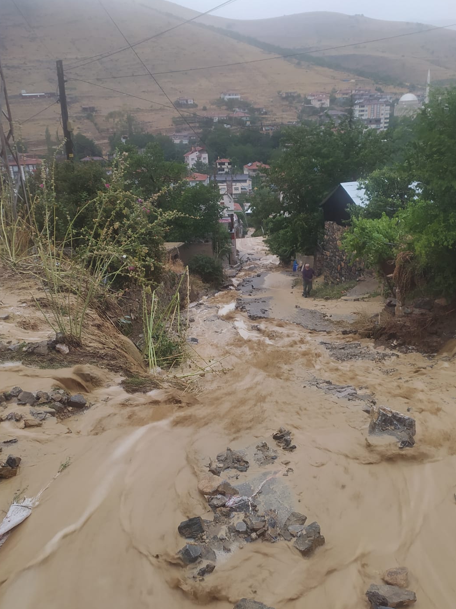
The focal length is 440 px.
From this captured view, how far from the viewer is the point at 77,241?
9115 mm

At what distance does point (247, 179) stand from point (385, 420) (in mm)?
59197

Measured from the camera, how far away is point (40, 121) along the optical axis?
65028 millimetres

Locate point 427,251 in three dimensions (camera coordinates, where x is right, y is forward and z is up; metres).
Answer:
(3.36, 7.41, 0.89)

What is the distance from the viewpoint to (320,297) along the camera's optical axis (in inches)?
607

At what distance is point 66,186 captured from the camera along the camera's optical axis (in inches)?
410

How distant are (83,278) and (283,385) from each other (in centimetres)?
290

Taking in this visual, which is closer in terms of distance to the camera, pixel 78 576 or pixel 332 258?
pixel 78 576

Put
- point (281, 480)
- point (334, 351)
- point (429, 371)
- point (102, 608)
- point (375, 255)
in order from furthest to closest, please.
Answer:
point (375, 255) > point (334, 351) > point (429, 371) > point (281, 480) > point (102, 608)

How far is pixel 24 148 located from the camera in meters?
9.01

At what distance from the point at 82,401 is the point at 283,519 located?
1.99 m

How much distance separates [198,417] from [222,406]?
17.6 inches

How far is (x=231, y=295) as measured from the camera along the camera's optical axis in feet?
55.3

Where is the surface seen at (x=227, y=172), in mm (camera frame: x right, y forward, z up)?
(-43, 62045, 18407)

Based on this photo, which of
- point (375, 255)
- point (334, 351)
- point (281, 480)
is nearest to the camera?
point (281, 480)

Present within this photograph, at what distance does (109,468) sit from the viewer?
10.7 ft

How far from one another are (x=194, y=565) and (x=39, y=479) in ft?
3.89

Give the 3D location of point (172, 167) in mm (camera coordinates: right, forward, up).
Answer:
(-2813, 22508, 6927)

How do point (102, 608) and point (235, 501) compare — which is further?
point (235, 501)

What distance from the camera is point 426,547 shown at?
2.69 m

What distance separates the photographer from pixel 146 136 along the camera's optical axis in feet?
193

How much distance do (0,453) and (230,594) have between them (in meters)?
1.80

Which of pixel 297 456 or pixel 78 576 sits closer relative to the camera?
pixel 78 576
